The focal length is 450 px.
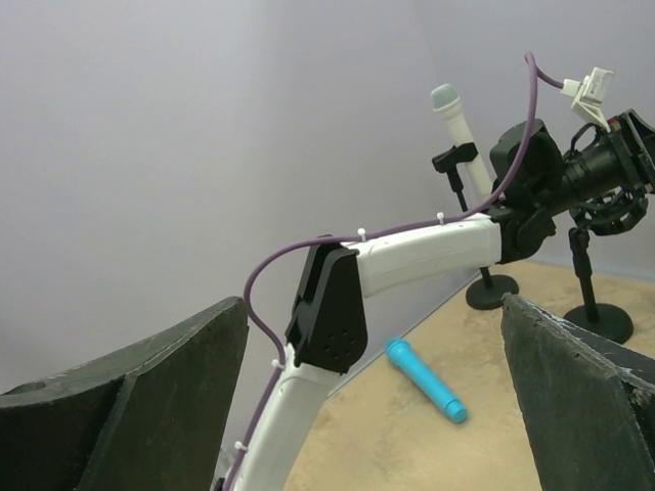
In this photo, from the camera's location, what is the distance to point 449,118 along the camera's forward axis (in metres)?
0.758

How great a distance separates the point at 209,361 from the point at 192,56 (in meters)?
0.718

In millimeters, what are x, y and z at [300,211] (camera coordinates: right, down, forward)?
(-48, -63, 840)

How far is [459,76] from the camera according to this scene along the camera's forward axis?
0.896 m

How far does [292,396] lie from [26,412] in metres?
0.428

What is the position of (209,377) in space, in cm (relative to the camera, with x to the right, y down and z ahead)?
(-3.0, 3.4, 11.6)

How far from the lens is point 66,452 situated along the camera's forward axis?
7.1cm

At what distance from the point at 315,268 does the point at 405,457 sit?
0.348m

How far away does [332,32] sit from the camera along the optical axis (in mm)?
828

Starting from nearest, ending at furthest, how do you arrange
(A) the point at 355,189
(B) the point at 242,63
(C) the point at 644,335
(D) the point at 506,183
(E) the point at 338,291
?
(E) the point at 338,291
(D) the point at 506,183
(C) the point at 644,335
(B) the point at 242,63
(A) the point at 355,189

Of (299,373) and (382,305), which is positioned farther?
(382,305)

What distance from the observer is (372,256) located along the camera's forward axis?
45.0 centimetres

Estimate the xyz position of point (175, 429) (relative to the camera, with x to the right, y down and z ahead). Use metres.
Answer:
(-0.033, 0.040, 0.100)

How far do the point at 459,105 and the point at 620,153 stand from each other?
1.085 feet

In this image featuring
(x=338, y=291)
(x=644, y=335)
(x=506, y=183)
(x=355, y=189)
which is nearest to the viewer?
(x=338, y=291)

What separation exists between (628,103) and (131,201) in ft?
2.555

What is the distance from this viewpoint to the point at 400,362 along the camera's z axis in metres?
0.783

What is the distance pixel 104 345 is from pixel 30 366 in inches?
3.75

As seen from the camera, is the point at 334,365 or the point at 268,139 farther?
the point at 268,139

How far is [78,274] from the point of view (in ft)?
2.277

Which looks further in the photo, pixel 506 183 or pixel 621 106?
pixel 621 106

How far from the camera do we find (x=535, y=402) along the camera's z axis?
109 millimetres

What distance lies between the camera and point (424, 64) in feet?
3.045
